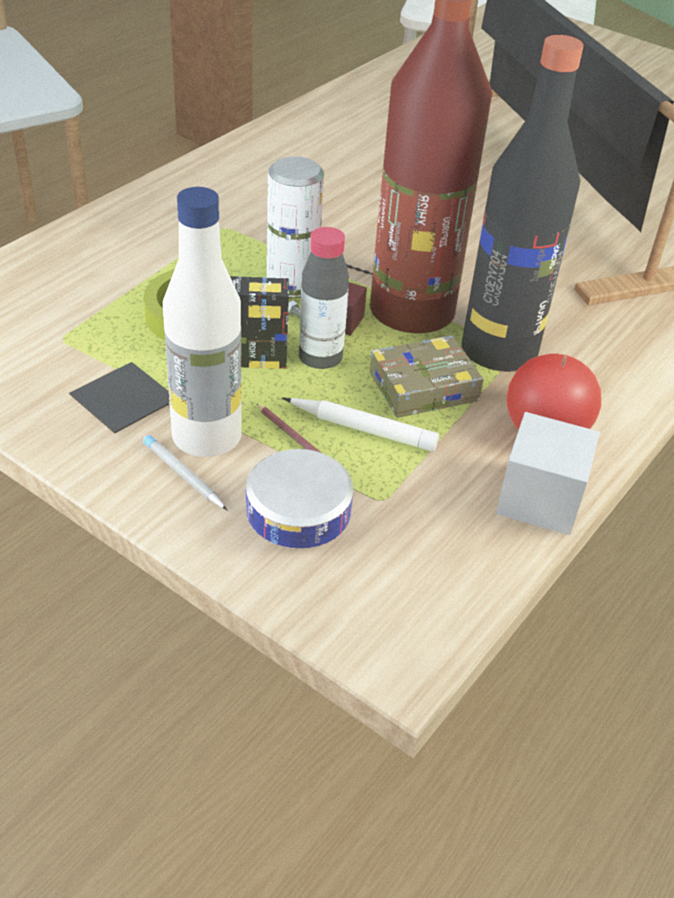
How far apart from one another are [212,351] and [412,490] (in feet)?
0.670

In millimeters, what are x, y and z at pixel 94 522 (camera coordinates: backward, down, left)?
(-833, 59, 195)

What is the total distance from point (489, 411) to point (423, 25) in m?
1.696

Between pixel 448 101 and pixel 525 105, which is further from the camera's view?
pixel 525 105

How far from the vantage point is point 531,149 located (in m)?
0.850

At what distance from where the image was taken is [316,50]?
130.51 inches

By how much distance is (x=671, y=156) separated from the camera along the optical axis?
1331 mm

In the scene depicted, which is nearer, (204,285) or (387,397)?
(204,285)

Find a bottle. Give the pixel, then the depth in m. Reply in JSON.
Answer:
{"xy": [526, 222], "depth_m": 0.878}

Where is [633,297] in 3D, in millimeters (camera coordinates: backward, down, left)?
(-1093, -160, -313)

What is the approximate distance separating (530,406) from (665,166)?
1.961 feet

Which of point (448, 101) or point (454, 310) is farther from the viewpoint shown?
point (454, 310)

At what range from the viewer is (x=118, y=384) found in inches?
36.99

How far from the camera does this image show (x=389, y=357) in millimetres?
949

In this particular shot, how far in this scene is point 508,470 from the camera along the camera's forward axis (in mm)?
817

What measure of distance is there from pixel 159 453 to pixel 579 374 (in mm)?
362

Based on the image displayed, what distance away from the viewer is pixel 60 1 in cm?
348.5

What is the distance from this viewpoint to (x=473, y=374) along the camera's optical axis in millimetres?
939

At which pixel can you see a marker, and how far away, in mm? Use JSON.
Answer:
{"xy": [369, 423], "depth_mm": 903}
